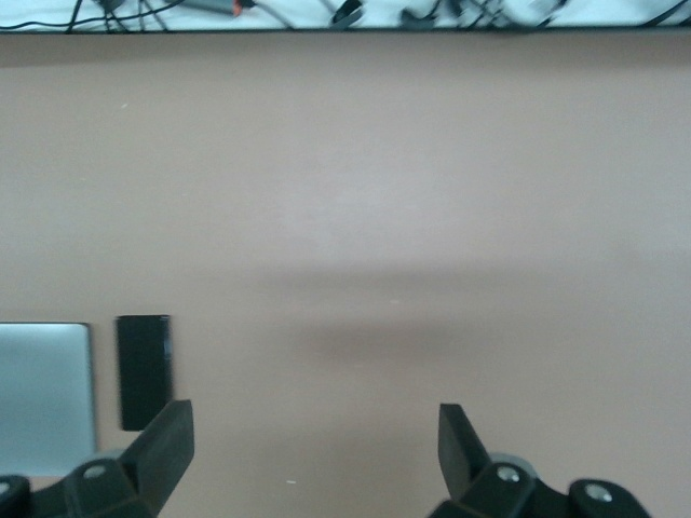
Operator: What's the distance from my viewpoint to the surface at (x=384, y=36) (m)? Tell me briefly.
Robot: I'd estimate 0.528 m.
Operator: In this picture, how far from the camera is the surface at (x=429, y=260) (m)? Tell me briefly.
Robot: It's about 0.542 m away.
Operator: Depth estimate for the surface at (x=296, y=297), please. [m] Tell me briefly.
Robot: Looks like 0.552 m.
